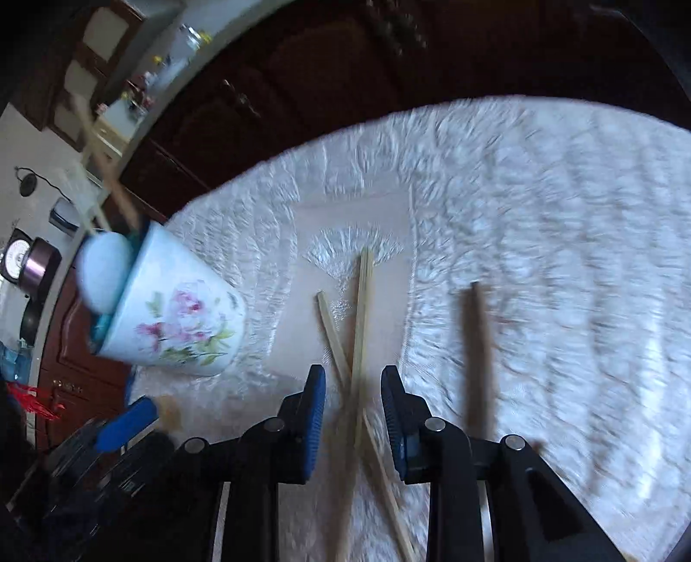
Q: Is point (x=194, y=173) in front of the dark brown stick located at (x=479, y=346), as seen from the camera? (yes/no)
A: no
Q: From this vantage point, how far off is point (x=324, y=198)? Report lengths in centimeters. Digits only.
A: 18.1
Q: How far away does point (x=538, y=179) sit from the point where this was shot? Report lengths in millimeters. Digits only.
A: 106
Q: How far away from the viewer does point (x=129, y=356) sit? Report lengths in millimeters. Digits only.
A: 145
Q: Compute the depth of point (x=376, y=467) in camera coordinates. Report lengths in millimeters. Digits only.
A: 110
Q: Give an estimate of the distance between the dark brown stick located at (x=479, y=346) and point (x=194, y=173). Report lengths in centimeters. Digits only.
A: 99.6
